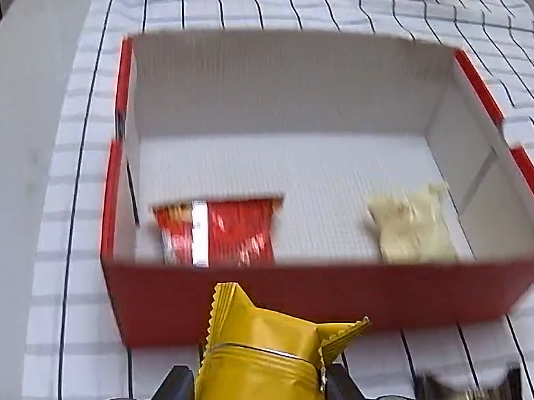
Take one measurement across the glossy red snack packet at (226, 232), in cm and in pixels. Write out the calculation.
Physical size ~ 7.5 cm
Endpoints: (161, 235), (270, 230)
Size in pixels = sqrt((270 - 161)**2 + (235 - 230)**2) = 109 px
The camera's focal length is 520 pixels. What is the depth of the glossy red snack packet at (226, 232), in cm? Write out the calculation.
Depth = focal length * physical size / size in pixels = 520 * 7.5 / 109 = 35.8 cm
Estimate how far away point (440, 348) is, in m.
0.352
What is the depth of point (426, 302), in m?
0.311
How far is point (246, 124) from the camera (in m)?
0.446
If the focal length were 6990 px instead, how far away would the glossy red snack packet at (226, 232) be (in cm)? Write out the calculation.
Depth = focal length * physical size / size in pixels = 6990 * 7.5 / 109 = 481.0 cm
